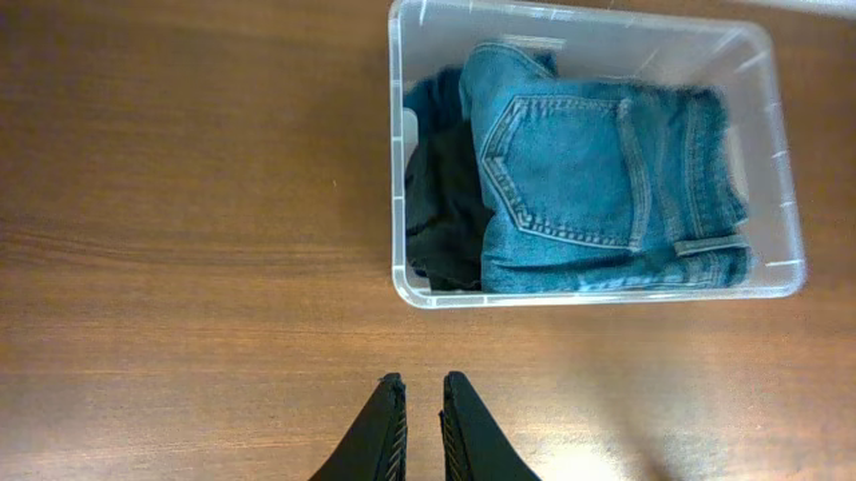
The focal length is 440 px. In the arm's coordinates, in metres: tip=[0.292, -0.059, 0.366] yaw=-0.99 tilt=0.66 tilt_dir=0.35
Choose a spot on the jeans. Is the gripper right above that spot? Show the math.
Jeans: pixel (607, 191)
Going straight down, the gripper lands at: (366, 336)
Error right in the image ≈ 0.202 m
Error up in the image ≈ 0.129 m
Image right, in the arm's axes = (cos(yaw), sin(yaw)) = (cos(-0.99), sin(-0.99)) = (0.549, -0.836)
Image up, in the arm's axes = (-sin(yaw), cos(yaw)) = (0.836, 0.549)
Move = error right × image right + error up × image up = 0.202 × (0.549, -0.836) + 0.129 × (0.836, 0.549) = (0.219, -0.098) m
Target = tip + move = (0.292, -0.059) + (0.219, -0.098) = (0.511, -0.157) m
Distance to move = √(0.219² + (-0.098)²) = 0.240 m
Lined up (within 0.02 m)? 0.240 ≥ 0.02, so no
